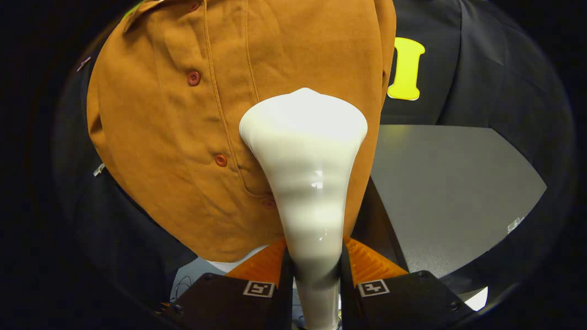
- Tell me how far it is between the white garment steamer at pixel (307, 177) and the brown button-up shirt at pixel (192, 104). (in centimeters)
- About 12.6 cm
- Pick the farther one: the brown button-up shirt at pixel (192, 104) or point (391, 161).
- Point (391, 161)
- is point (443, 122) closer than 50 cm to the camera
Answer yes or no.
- No
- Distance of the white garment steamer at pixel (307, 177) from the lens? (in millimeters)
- About 110 mm
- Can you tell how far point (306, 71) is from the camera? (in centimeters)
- About 12.4 cm
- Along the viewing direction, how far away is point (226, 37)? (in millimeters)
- About 104 mm
